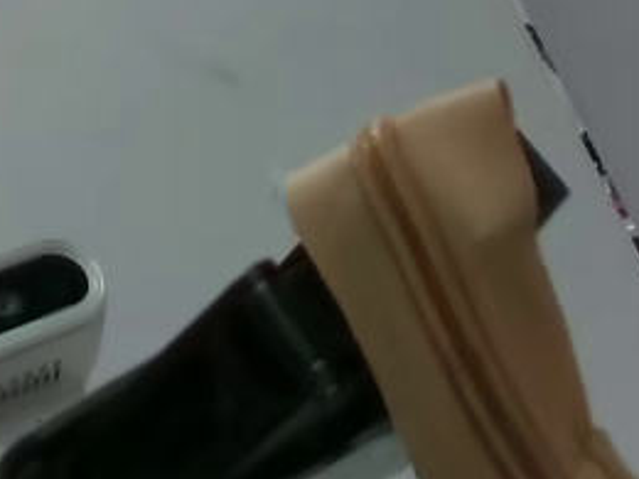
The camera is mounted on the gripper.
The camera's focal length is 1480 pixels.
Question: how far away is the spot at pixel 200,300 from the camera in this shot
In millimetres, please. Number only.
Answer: 797

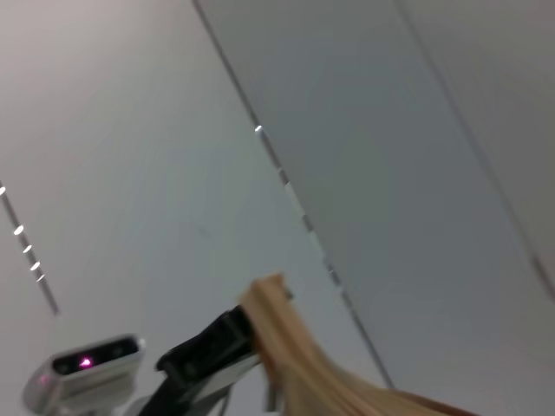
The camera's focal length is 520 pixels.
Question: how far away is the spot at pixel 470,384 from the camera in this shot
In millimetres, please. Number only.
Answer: 741

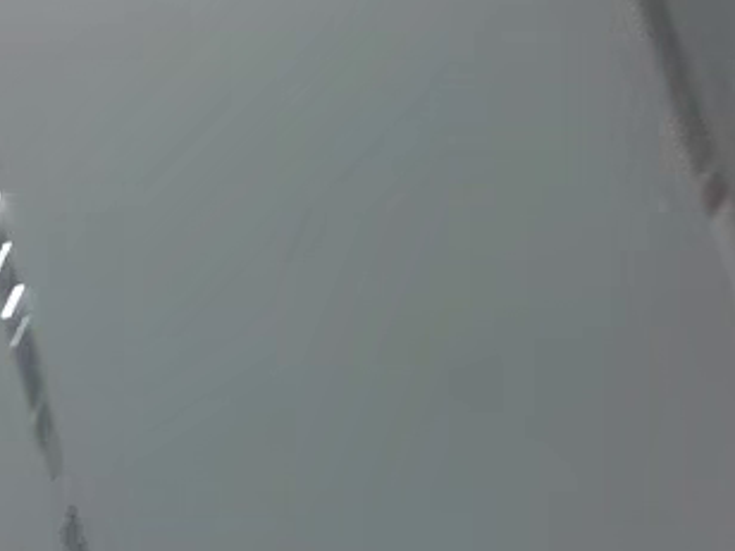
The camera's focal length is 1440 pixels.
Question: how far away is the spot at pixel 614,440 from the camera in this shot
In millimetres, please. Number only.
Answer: 839

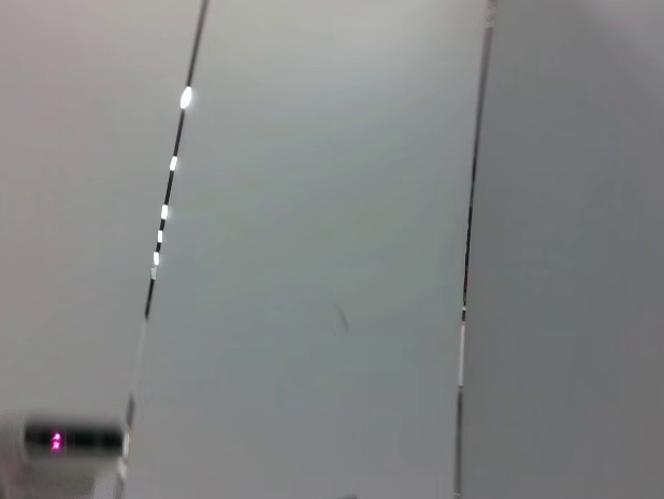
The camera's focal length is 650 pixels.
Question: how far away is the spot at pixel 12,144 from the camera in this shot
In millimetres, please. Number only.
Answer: 740

